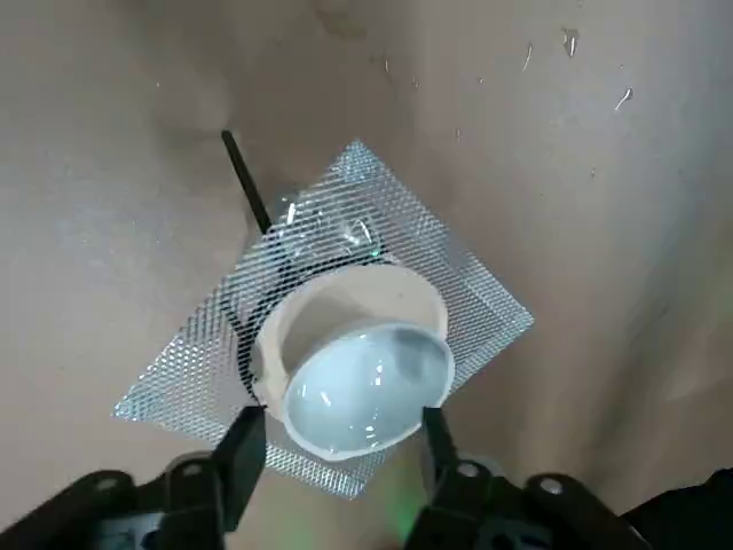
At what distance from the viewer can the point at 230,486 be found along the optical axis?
0.368 feet

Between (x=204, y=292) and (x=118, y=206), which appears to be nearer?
(x=118, y=206)

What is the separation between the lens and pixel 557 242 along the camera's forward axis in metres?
0.374

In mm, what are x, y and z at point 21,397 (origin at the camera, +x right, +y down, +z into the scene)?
(-216, 72, 274)

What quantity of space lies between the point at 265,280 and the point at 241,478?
6.3 centimetres

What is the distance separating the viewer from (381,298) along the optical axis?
0.563 feet

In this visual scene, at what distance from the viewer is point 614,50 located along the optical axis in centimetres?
30.1

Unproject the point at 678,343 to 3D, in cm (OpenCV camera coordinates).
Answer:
(37.9, 7.6, 53.8)

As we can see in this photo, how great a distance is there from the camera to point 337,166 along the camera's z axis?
13.7 cm

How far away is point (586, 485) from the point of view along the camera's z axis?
65.2 centimetres

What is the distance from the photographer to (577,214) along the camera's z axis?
366 millimetres

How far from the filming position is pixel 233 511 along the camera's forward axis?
11.4 centimetres

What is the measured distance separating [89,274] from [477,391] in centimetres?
34.4

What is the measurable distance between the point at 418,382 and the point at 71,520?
0.365 ft

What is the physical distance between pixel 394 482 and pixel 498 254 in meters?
0.269

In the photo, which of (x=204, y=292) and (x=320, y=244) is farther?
(x=204, y=292)

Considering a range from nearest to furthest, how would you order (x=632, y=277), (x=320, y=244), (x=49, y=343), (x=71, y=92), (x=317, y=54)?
(x=320, y=244), (x=71, y=92), (x=317, y=54), (x=49, y=343), (x=632, y=277)

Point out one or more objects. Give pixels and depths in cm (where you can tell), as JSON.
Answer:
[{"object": "small white crucible", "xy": [349, 371], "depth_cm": 15.7}, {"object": "square wire mesh stand", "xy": [459, 288]}]
